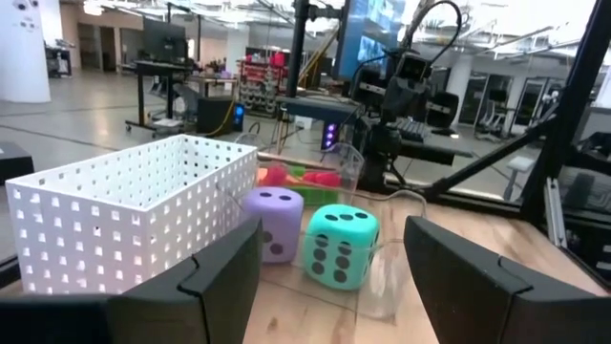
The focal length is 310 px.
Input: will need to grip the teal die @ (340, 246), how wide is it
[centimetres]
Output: Around 8.4 centimetres, I'd say.
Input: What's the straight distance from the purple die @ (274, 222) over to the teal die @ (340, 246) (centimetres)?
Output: Around 9.1 centimetres.
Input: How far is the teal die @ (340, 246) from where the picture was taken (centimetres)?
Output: 36.1 centimetres, roughly.
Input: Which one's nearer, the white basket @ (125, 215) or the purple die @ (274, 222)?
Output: That would be the white basket.
